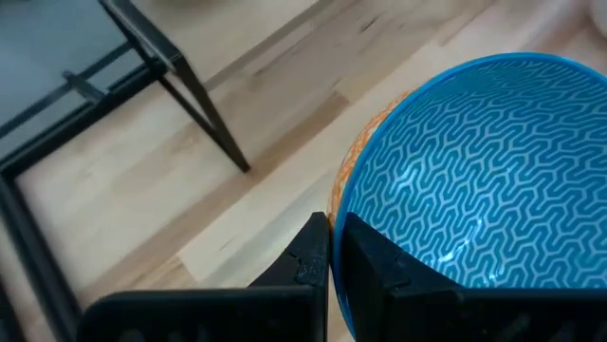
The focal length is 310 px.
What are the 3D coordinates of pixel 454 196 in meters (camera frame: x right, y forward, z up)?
(0.067, 0.138, -0.010)

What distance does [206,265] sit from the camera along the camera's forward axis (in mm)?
330

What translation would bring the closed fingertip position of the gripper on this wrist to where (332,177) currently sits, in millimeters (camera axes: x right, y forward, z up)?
(21, 250, 15)

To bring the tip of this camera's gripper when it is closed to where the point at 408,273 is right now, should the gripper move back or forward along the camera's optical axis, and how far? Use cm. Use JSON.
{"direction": "back", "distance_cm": 4.6}

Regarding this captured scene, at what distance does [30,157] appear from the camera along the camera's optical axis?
0.38m

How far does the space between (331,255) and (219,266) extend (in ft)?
0.89

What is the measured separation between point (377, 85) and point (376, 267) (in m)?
0.37

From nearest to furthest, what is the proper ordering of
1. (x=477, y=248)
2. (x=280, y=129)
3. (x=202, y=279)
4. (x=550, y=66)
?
(x=550, y=66), (x=477, y=248), (x=202, y=279), (x=280, y=129)

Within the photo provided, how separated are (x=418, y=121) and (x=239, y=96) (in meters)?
0.32

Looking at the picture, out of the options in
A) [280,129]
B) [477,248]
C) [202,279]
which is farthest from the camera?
[280,129]

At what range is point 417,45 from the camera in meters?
0.42

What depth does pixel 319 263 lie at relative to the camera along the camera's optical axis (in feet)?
0.22

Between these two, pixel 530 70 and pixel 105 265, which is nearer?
pixel 530 70

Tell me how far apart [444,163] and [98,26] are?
540 millimetres

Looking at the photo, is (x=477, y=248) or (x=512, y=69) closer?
(x=512, y=69)

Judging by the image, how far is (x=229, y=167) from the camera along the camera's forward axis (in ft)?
1.21

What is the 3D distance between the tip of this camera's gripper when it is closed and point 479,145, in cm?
7.7

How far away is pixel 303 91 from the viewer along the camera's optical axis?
0.40 metres

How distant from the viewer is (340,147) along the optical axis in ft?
1.22

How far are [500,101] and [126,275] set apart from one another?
0.37m

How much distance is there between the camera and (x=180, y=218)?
35.0 cm

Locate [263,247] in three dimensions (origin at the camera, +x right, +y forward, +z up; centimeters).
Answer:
(-4.7, 33.4, -8.0)

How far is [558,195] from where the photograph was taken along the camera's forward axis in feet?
0.45

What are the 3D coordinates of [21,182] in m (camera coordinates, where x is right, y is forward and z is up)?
(-0.350, 0.374, -0.011)

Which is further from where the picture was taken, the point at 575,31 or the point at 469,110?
the point at 575,31

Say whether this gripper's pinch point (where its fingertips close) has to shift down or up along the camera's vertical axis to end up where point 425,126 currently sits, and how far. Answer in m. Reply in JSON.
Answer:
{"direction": "up", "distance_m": 0.039}

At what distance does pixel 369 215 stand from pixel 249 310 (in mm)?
97
